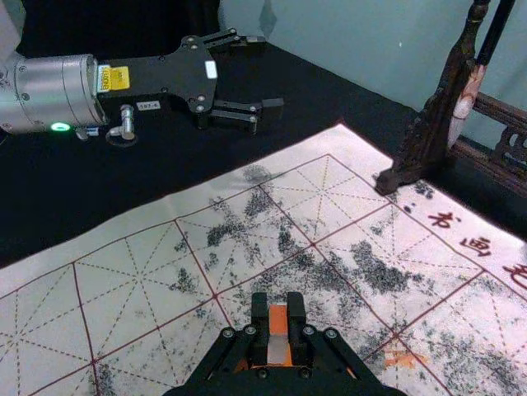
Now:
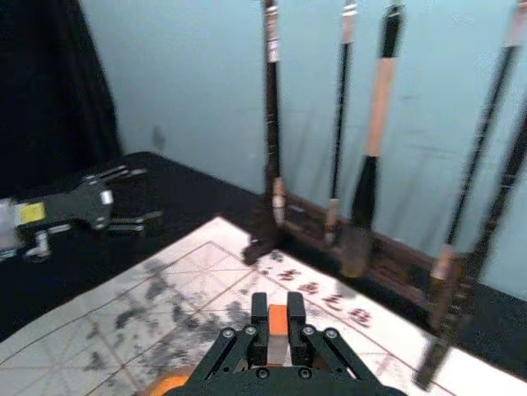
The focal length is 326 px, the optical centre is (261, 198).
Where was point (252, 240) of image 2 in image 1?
[396, 161]
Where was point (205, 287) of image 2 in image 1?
[322, 214]
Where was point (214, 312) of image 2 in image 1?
[335, 250]
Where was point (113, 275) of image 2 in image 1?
[207, 177]
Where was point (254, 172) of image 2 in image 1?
[395, 67]
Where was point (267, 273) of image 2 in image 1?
[410, 211]
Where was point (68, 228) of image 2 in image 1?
[158, 107]
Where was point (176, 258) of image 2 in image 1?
[285, 169]
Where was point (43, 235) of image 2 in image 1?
[128, 111]
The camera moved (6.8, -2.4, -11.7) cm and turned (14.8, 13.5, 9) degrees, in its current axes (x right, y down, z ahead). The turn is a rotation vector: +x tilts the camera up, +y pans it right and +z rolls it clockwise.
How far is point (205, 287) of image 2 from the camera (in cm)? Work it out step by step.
In image 1: (322, 214)
Lens distortion: small
Corrected for the turn = (322, 214) rotated by (-14.8, -13.5, -9) degrees = (254, 296)
Disparity in x = 254 - 205 = 49 px
Pixels from centre = 254 - 261 = -7 px
Depth = (focal length * move right - pixels from centre * move ahead) / disparity = (326 * 6.8 - (-7) * (-11.7)) / 49 = (2216.8 - 81.9) / 49 = 2134.9 / 49 = 43.6 cm
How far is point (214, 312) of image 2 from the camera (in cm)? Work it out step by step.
In image 1: (335, 250)
Lens distortion: small
Corrected for the turn = (335, 250) rotated by (-14.8, -13.5, -9) degrees = (274, 332)
Disparity in x = 274 - 214 = 60 px
Pixels from centre = 274 - 261 = 13 px
Depth = (focal length * move right - pixels from centre * move ahead) / disparity = (326 * 6.8 - 13 * (-11.7)) / 60 = (2216.8 - (-152.1)) / 60 = 2368.9 / 60 = 39.5 cm
